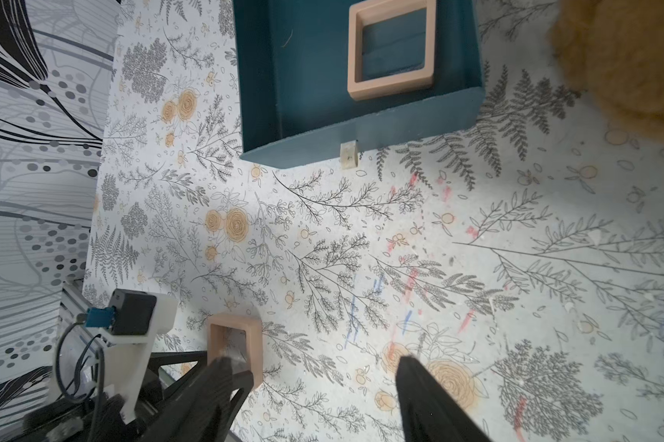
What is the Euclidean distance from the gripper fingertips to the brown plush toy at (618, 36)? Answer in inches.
8

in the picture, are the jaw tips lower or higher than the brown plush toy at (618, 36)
lower

